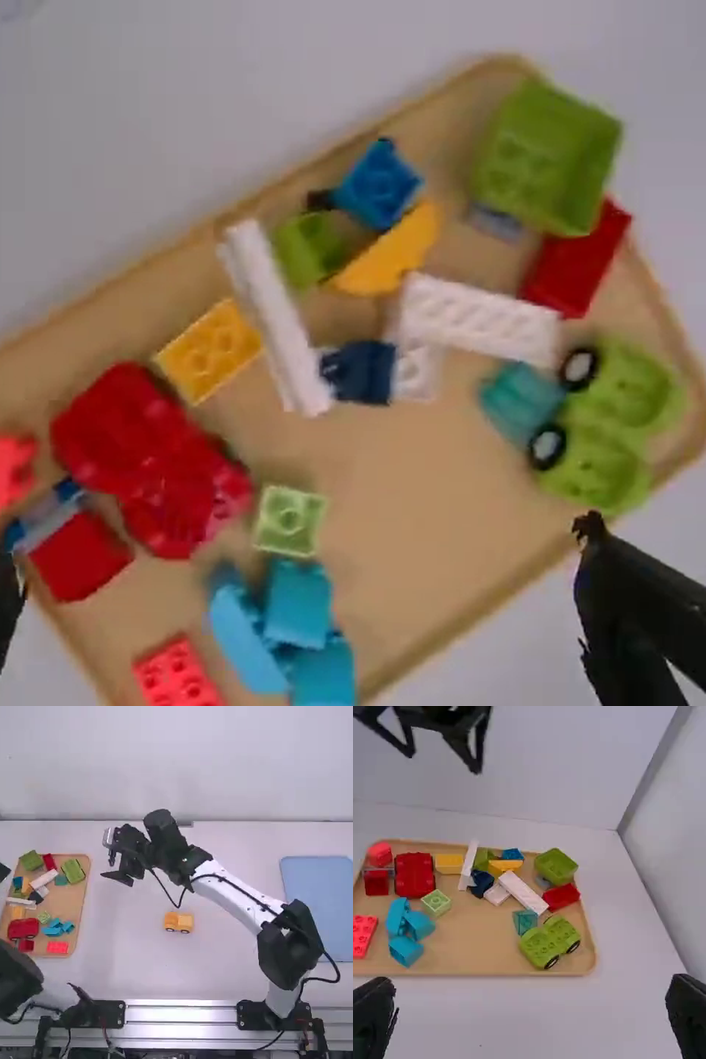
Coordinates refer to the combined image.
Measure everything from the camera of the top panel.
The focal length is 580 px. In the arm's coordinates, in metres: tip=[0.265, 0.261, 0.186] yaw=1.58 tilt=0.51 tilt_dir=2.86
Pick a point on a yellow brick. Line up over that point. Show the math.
Yellow brick: pixel (209, 352)
Going straight down, the gripper lands at: (235, 436)
Error right in the picture ≈ -0.014 m
Error up in the picture ≈ 0.044 m
Picture right, in the arm's axes = (cos(yaw), sin(yaw)) = (cos(1.58), sin(1.58)) = (-0.009, 1.000)
Picture up, in the arm's axes = (-sin(yaw), cos(yaw)) = (-1.000, -0.009)
Move = error right · picture right + error up · picture up = -0.014 · (-0.009, 1.000) + 0.044 · (-1.000, -0.009) = (-0.044, -0.014) m
New position = tip + move = (0.265, 0.261) + (-0.044, -0.014) = (0.221, 0.247) m
Length of the move = √((-0.044)² + (-0.014)²) = 0.046 m
Lined up before moving (within 0.02 m)? 0.046 ≥ 0.02, so no
